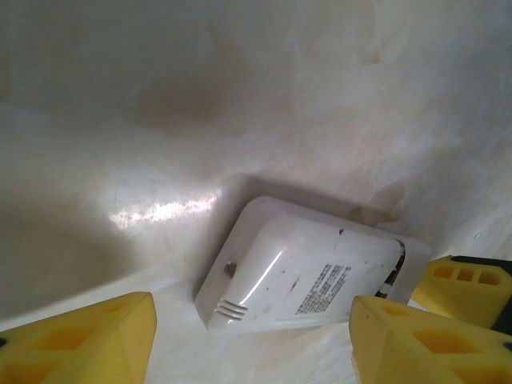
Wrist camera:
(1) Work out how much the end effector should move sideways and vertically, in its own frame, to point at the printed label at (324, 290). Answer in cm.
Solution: 2.9 to the right / 2.0 down
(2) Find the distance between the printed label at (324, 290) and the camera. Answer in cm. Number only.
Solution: 12.9
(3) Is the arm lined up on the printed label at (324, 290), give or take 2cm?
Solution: nope
